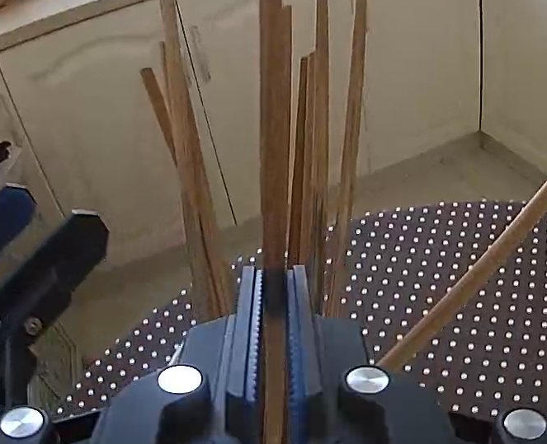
Comparing the point at <113, 30> and the point at <124, 343>, the smaller distance from the camera belongs to the point at <124, 343>.
A straight line from the point at <34, 16> to the point at <44, 154> would be 33 centimeters long.
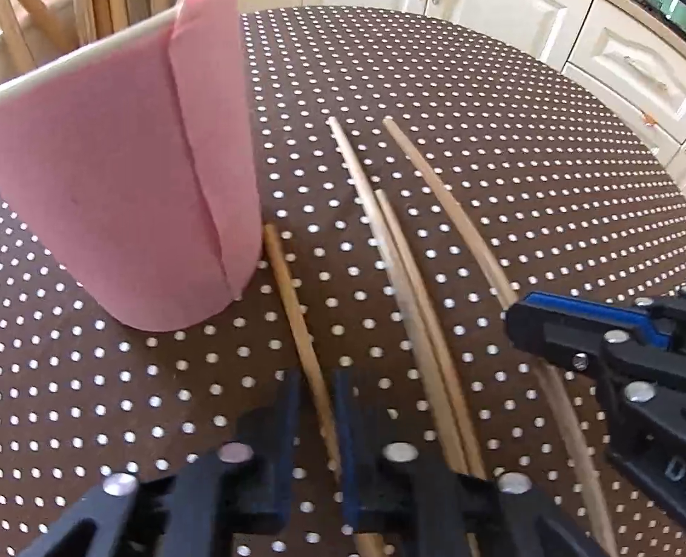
Comparing the single chopstick at <306, 349> and the point at <349, 436>, the smaller distance from the camera belongs to the point at <349, 436>.
A straight line from the point at <56, 477> to the single chopstick at <306, 349> would be 11 centimeters long.
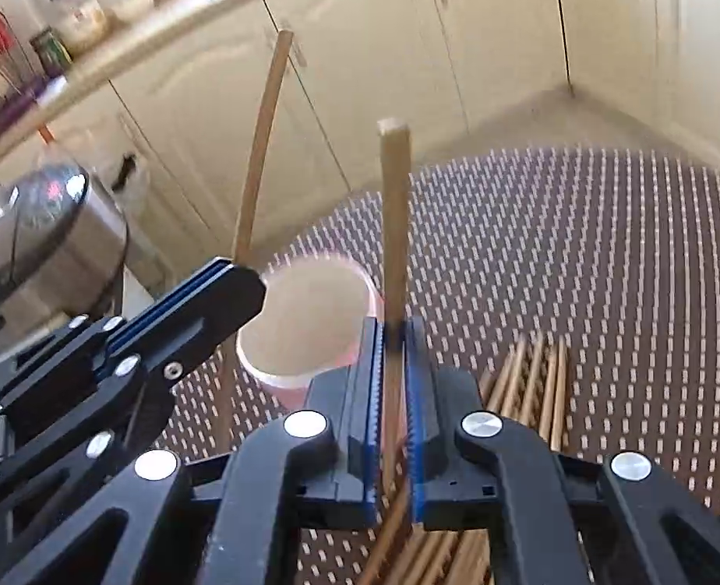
Comparing the rice cooker at <22, 230> and the round table at <702, 291>, the smaller distance from the camera belongs to the round table.
A straight line from the round table at <702, 291> to the rice cooker at <22, 230> would be 78 centimeters long.
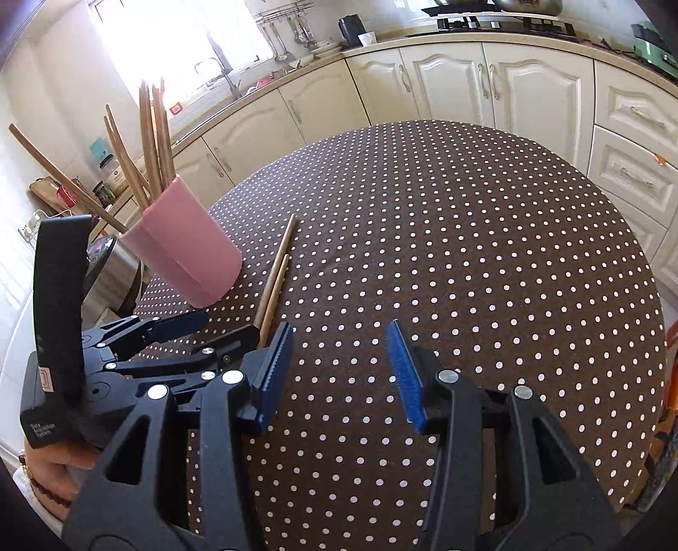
Comparing the point at <138, 147> and the cup at <187, 246>, the smaller distance from the camera belongs to the cup at <187, 246>.
A straight line from the cup at <187, 246> to the point at <436, 215> would be 21 centimeters long.
